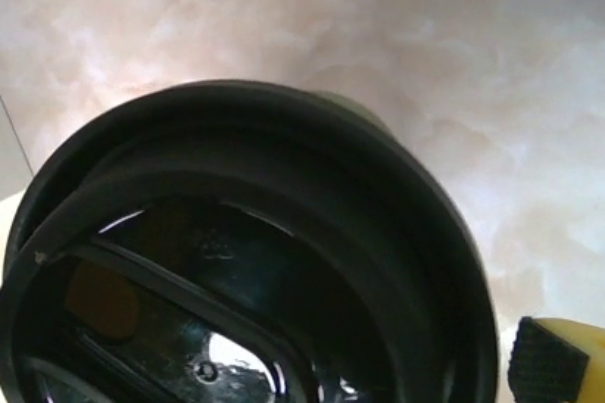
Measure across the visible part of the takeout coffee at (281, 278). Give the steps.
True size ≈ 8.4 cm
Endpoints: (3, 278), (485, 278)
Size in pixels = 485 - 3 = 482 px
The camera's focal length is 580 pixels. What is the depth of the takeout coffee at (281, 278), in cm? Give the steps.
Depth = focal length × true size / size in pixels = 580 × 8.4 / 482 = 10.1 cm
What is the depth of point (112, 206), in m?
0.096
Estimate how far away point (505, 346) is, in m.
0.194
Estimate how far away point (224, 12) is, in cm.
20.1
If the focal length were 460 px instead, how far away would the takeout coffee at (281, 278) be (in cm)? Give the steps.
Depth = focal length × true size / size in pixels = 460 × 8.4 / 482 = 8.0 cm
